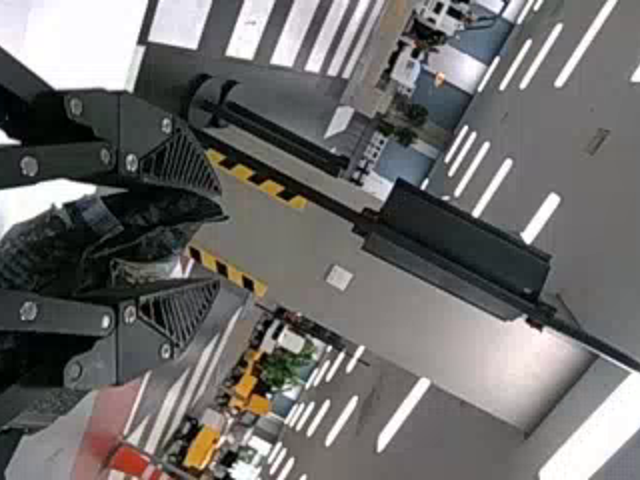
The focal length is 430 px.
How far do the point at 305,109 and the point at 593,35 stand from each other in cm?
414.0

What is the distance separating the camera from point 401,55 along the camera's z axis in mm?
8362

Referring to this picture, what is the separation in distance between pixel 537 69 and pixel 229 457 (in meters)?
10.051

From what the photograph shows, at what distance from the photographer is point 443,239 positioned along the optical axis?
165.4cm

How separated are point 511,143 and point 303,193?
620.7 centimetres

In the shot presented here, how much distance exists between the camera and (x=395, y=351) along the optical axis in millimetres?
2615

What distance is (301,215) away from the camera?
2.487 m

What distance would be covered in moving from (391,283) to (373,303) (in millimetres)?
168

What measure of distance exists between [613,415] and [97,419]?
12.019ft

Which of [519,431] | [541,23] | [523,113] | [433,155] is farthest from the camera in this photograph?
[433,155]

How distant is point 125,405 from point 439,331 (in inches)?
121.62

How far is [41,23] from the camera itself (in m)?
0.432

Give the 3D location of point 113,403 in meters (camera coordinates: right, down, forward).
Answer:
(-1.730, 1.375, 3.784)

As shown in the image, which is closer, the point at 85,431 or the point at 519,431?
the point at 519,431

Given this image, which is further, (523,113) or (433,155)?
(433,155)

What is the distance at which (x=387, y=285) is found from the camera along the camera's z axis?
2503 millimetres

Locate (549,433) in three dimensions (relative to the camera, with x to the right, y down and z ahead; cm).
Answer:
(134.5, 113.7, 242.4)

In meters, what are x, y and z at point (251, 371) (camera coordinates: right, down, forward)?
(-1.498, 2.899, 9.726)

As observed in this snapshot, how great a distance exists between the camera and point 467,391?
2.593 meters

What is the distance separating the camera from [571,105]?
4.963 meters

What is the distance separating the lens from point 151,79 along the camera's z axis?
1.964 meters

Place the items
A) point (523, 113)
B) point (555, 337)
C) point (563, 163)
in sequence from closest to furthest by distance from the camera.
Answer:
1. point (555, 337)
2. point (563, 163)
3. point (523, 113)
